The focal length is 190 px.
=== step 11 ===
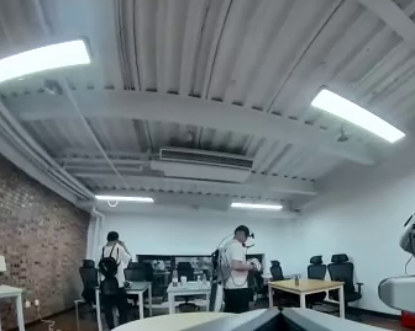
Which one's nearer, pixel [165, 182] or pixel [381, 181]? pixel [381, 181]
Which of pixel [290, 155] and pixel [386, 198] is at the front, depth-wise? pixel [386, 198]
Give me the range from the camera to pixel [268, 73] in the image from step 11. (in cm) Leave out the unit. 187
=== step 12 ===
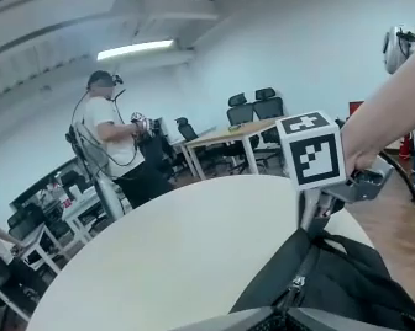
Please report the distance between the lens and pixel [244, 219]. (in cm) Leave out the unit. 45
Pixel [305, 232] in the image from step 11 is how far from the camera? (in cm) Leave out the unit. 404
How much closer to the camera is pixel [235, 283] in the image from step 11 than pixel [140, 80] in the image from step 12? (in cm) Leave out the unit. 222
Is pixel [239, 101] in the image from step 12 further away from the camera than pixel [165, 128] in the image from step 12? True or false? False
